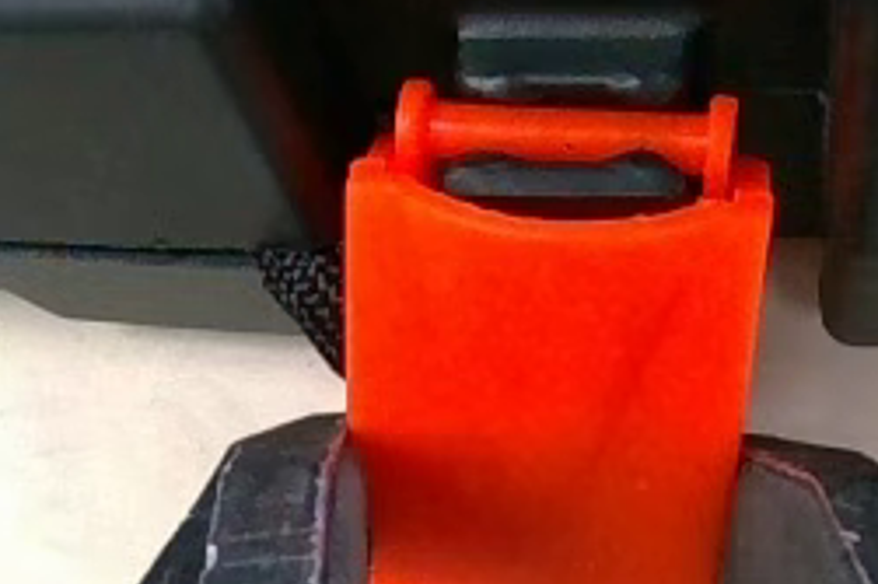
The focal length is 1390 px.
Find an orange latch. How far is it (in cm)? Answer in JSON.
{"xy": [550, 393], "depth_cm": 9.7}
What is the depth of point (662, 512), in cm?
10.1
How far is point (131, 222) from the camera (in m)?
0.10
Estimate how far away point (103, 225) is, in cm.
10.5
